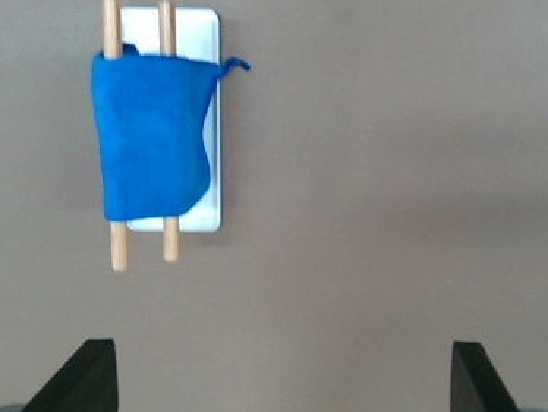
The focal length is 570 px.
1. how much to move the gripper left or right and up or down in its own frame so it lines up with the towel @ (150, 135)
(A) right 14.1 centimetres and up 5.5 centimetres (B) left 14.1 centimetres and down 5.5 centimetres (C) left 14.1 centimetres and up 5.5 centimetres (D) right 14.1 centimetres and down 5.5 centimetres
(C) left 14.1 centimetres and up 5.5 centimetres
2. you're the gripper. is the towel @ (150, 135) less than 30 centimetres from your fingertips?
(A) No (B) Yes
(A) No
